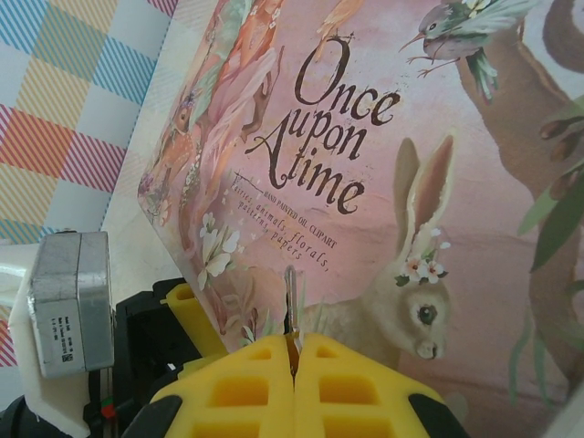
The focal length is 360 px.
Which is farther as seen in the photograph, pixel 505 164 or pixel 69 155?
pixel 69 155

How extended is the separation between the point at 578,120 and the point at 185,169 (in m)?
0.171

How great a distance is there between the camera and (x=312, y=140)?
0.406 feet

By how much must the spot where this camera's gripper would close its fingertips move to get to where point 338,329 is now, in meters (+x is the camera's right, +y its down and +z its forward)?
(0.012, -0.005, 0.005)

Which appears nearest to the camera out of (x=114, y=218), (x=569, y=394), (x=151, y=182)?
(x=569, y=394)

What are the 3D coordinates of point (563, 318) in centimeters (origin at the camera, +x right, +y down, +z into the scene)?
(4.9, 1.7, 6.3)

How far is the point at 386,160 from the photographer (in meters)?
0.099

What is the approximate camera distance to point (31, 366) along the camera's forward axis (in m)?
0.120

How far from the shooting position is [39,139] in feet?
1.921

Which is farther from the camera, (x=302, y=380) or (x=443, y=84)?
(x=443, y=84)

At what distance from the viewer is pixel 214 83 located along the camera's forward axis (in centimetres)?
19.8

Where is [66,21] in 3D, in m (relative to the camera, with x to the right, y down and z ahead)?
(-0.359, -0.322, 0.575)

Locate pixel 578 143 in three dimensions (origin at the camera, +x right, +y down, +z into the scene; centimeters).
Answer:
(5.6, -1.5, 6.8)

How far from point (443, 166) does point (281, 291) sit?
6.3 centimetres

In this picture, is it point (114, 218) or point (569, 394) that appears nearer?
point (569, 394)

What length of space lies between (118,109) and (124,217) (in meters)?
0.239

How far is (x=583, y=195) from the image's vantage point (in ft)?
0.214

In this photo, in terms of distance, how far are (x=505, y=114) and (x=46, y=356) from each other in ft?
0.496

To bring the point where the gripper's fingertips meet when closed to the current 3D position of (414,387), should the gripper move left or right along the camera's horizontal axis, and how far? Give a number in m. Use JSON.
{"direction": "right", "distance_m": 0.022}

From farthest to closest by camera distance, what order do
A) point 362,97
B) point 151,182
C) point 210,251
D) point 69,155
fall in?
1. point 69,155
2. point 151,182
3. point 210,251
4. point 362,97

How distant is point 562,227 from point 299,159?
0.262ft

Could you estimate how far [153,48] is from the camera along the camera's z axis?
26.12 inches

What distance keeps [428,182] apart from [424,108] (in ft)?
0.069

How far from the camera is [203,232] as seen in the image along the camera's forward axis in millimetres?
166

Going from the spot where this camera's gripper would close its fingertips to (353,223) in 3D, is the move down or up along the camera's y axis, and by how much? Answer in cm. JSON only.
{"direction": "up", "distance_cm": 3.4}

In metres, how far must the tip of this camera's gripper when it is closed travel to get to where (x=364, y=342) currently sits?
0.019

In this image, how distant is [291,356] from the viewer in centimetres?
7.9
